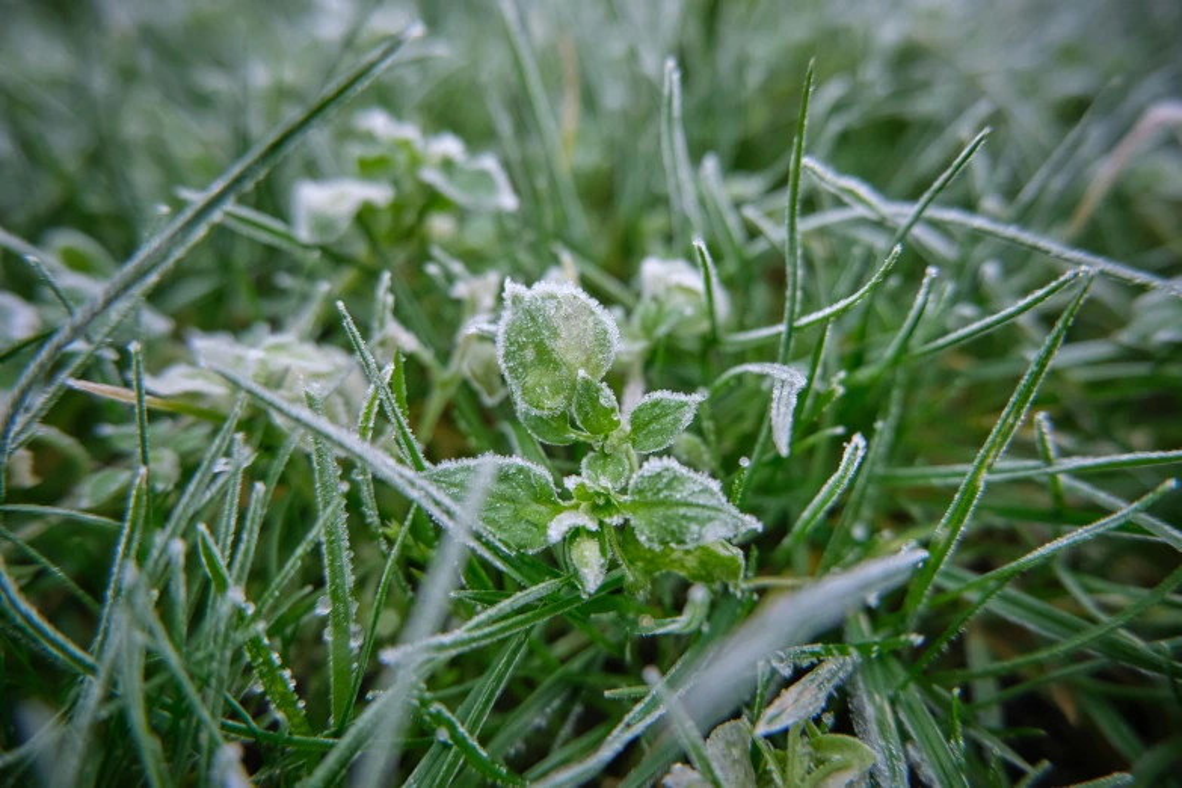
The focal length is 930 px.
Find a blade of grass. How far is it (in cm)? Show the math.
Position in the image: (790, 275)
Endpoints: (741, 504), (811, 61)
Apparent size = sqrt((811 - 741)^2 + (504 - 61)^2) = 448 px
True size ≈ 4.6 cm
Depth = focal length * true size / apparent size = 930 * 4.6 / 448 = 9.5 cm
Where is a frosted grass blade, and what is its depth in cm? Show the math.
Position in the image: (989, 458)
Endpoints: (908, 618), (1089, 277)
Apparent size = sqrt((1089 - 908)^2 + (618 - 277)^2) = 386 px
True size ≈ 3.6 cm
Depth = focal length * true size / apparent size = 930 * 3.6 / 386 = 8.7 cm
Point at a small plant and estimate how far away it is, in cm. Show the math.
Position in the image: (610, 468)
Endpoints: (504, 287), (698, 580)
Apparent size = sqrt((698 - 504)^2 + (580 - 287)^2) = 351 px
True size ≈ 3.2 cm
Depth = focal length * true size / apparent size = 930 * 3.2 / 351 = 8.5 cm
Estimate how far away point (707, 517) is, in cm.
7.9
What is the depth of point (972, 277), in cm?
12.1
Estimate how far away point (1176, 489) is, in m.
0.12
